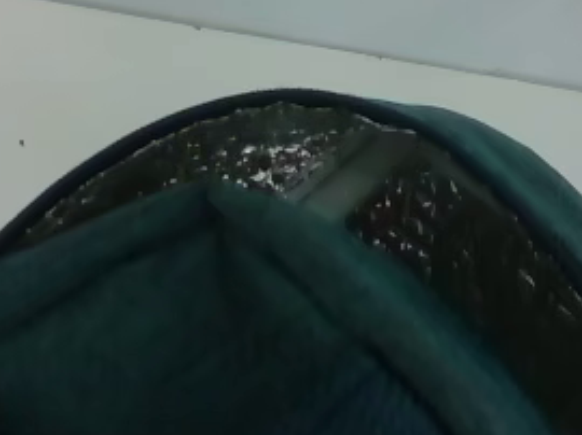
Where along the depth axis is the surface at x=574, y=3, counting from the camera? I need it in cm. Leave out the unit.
68.0
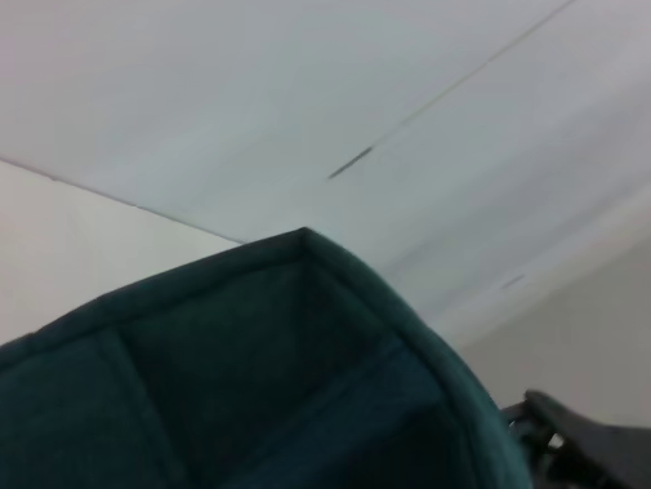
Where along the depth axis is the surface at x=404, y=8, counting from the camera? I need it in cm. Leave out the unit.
50.3
